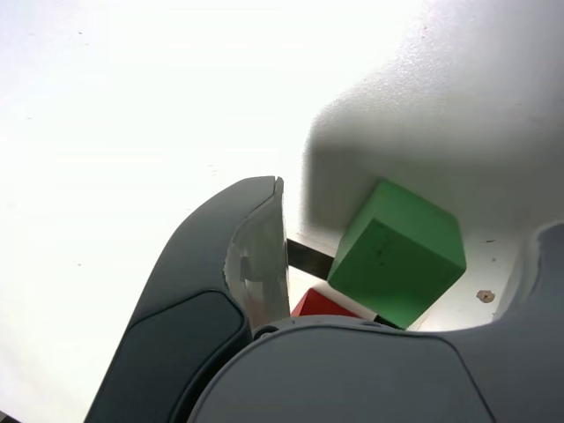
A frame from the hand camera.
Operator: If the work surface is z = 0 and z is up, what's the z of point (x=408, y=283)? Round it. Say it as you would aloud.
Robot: Four centimetres.
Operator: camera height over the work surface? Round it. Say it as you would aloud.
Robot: Fifteen centimetres.
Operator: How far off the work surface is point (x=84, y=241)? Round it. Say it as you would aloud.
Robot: Zero centimetres.
